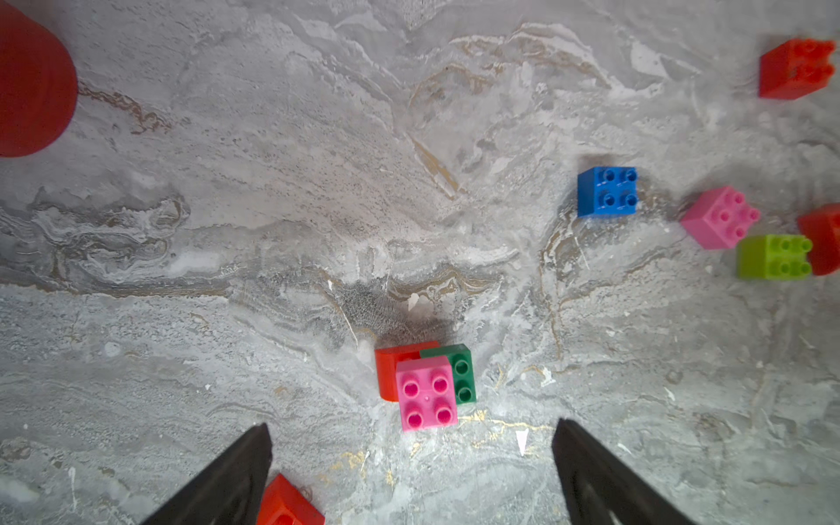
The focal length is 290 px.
### Going to the pink brick at column 719, row 219 and then back again, does the gripper move rightward first, in the camera's view?
yes

### If the arm slides the pink brick at column 719, row 219 to the left in the image, does that move it toward or away from the dark green brick at column 456, row 352?
toward

